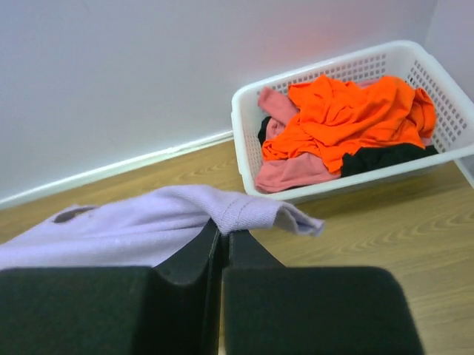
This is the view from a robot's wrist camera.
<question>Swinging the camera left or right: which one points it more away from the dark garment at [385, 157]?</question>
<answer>left</answer>
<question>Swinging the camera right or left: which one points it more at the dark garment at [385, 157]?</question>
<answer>right</answer>
